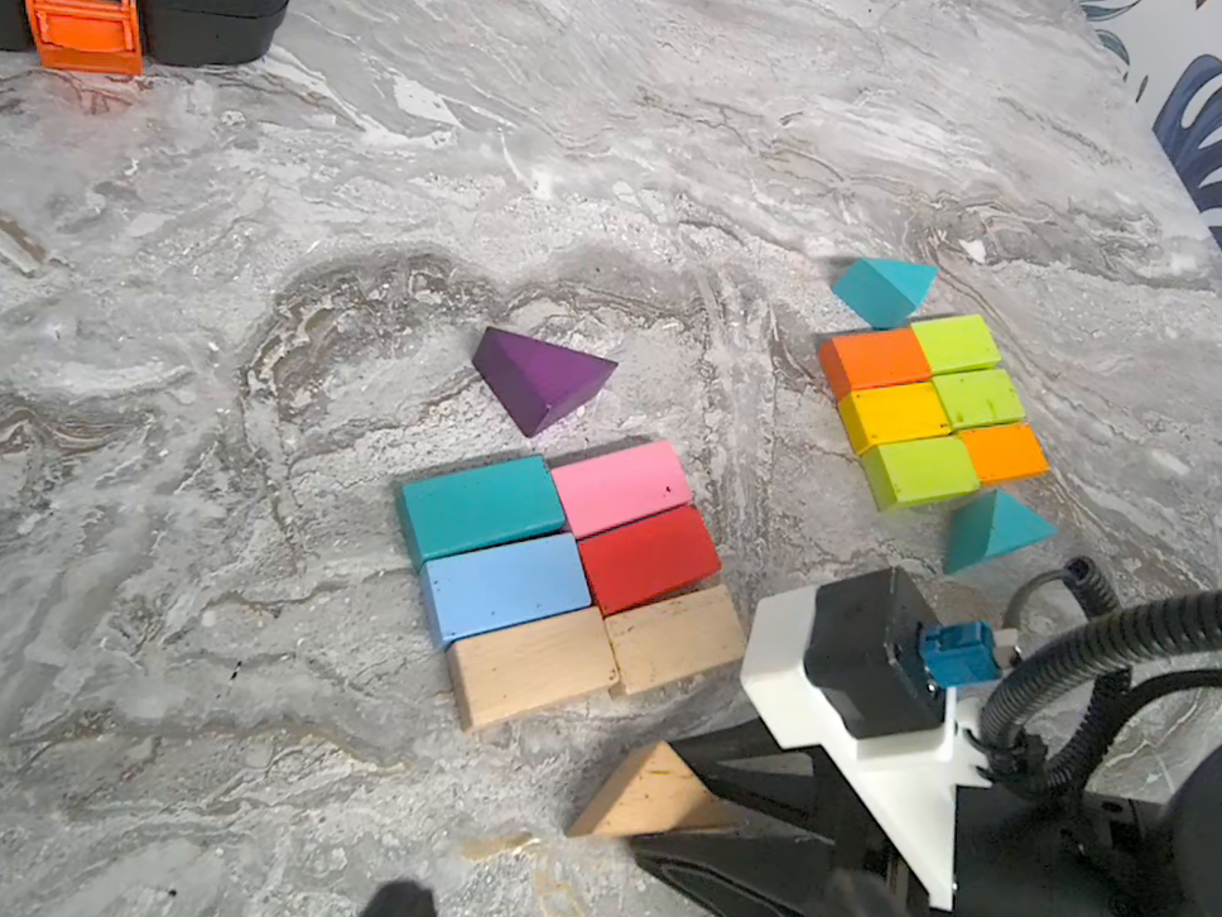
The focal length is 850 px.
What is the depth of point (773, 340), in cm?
44.4
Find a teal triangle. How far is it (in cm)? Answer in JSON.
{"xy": [996, 524], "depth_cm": 42.2}
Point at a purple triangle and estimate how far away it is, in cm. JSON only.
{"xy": [542, 377], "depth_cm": 36.8}
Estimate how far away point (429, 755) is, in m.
0.30
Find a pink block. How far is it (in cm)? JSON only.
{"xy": [617, 486], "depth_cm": 35.7}
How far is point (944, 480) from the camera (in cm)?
43.6
